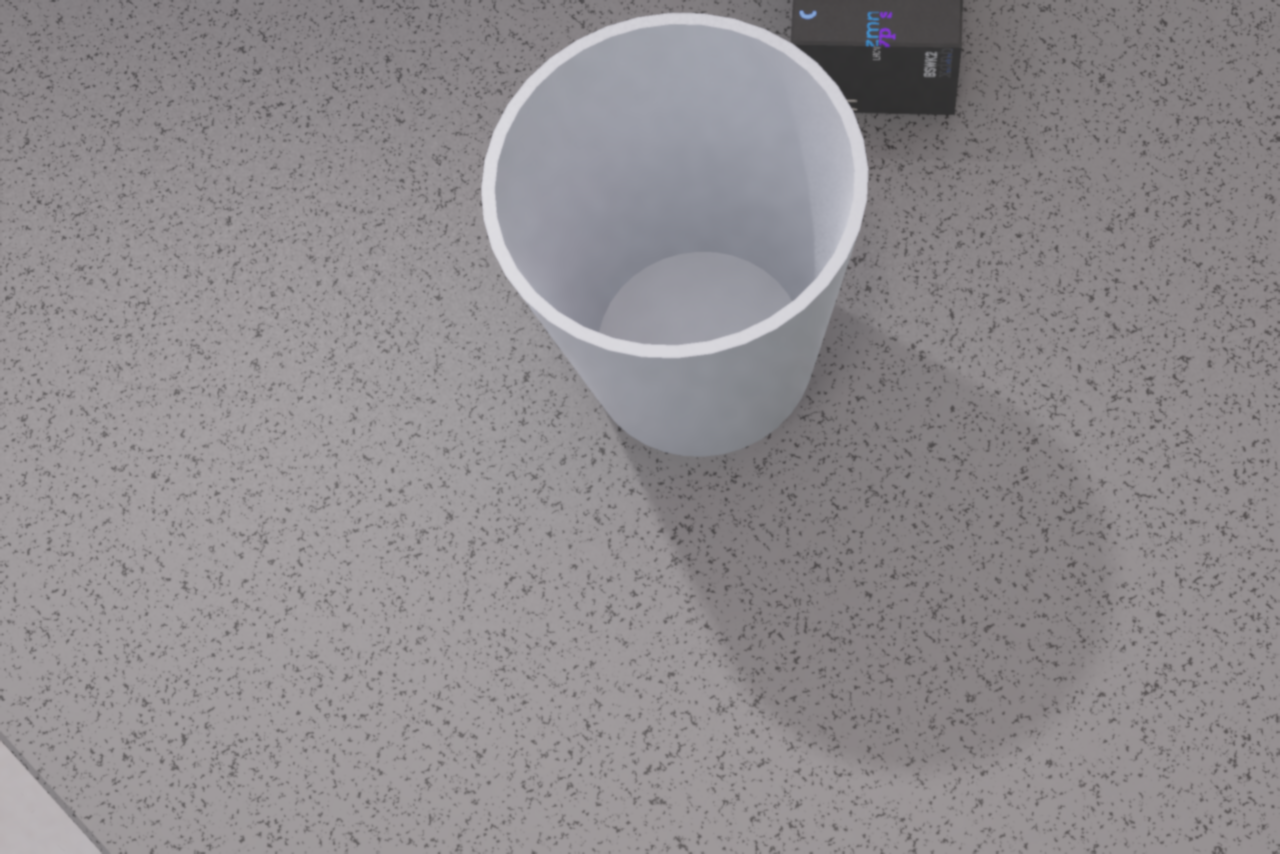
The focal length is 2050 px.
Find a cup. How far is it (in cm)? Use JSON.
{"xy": [680, 221], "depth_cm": 56.9}
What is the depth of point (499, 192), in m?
0.489
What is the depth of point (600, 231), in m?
0.555
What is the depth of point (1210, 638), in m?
0.534
